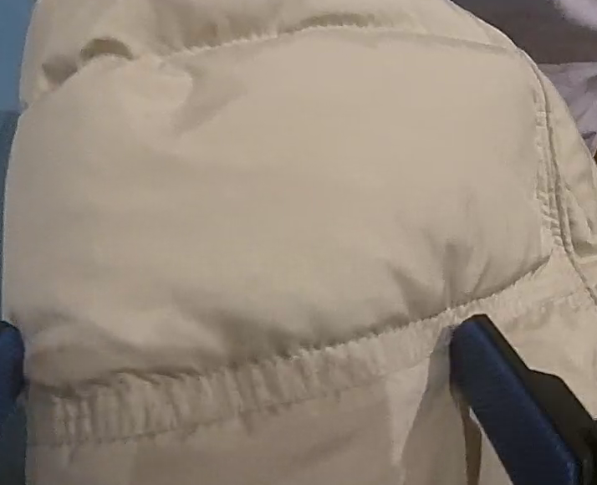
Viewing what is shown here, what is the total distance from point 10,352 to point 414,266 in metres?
0.09

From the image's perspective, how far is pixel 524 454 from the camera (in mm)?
83

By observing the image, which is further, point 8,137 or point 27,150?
point 8,137

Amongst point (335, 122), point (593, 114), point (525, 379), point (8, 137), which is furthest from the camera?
point (593, 114)

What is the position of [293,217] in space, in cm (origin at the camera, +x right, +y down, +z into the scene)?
(-0.1, -0.5, 10.2)

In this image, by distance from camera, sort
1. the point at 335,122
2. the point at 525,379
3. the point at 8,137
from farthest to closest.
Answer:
the point at 8,137 > the point at 335,122 > the point at 525,379

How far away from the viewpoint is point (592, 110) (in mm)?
524

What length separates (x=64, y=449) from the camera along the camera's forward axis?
0.307ft

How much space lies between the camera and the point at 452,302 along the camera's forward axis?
11.5 centimetres

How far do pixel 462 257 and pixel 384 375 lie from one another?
3.3 cm

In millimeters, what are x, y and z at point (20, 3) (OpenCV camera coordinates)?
(-122, -104, 185)

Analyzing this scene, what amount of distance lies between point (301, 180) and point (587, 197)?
98 mm

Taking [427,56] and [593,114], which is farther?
[593,114]

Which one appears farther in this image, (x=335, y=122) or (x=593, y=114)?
(x=593, y=114)

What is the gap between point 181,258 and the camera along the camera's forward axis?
9.7cm

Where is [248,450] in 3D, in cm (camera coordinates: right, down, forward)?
(-0.9, 4.1, 9.4)

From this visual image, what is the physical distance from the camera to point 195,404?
0.10 meters

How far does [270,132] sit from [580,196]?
10.0 centimetres

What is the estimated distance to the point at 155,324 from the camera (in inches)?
3.69

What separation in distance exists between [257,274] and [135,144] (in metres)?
0.04

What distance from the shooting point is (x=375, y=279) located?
10.3 centimetres

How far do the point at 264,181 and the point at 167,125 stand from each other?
0.95 inches

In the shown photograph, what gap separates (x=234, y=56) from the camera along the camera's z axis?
11.2 cm
